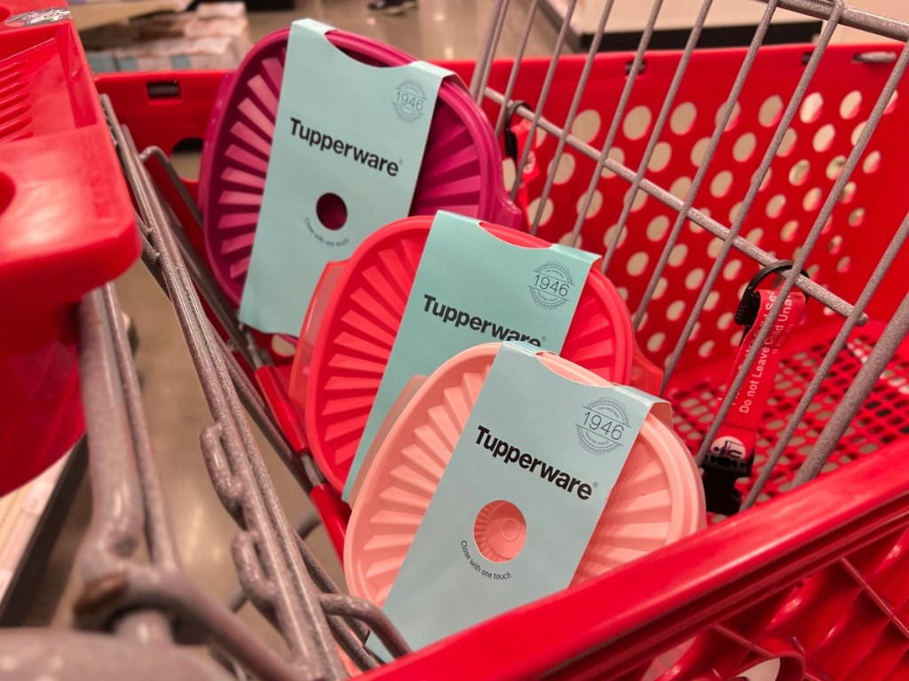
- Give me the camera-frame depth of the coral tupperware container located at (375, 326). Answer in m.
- 0.61 m
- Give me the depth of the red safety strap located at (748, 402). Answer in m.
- 0.54 m
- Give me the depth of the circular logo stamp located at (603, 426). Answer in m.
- 0.48 m
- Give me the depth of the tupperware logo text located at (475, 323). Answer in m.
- 0.56 m
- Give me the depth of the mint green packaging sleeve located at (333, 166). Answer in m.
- 0.64 m
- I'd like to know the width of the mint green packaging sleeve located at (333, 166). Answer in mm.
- 94 mm
